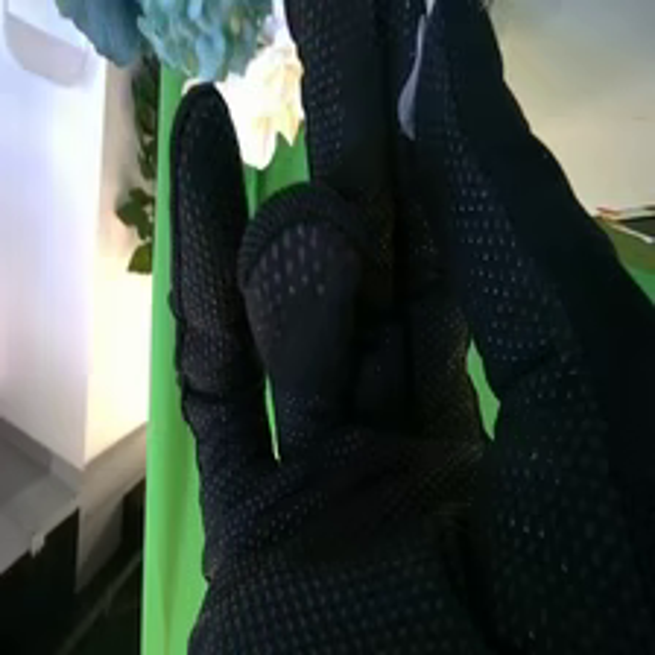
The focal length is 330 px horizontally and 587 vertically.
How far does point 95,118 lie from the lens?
2.54 meters

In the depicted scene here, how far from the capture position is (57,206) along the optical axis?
2.62m

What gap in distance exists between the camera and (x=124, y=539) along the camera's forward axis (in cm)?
340.8

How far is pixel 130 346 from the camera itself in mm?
3109

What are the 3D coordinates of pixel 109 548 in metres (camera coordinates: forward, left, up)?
(3.274, 2.212, -1.259)

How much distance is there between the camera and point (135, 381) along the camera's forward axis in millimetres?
3254

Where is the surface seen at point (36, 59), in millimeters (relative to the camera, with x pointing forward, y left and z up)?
(2284, 2047, 1036)

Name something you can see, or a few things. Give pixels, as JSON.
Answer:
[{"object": "ruffled pale-blue flower", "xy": [206, 30]}]

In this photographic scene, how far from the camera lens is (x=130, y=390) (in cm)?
320.3

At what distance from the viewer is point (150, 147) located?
284.4 centimetres

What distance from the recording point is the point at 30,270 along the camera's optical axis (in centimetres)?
268.3

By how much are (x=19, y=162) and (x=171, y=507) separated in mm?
2784

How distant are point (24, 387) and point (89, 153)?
4.229ft

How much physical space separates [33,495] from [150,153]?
186.4 cm

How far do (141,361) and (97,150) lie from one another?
120.7 centimetres
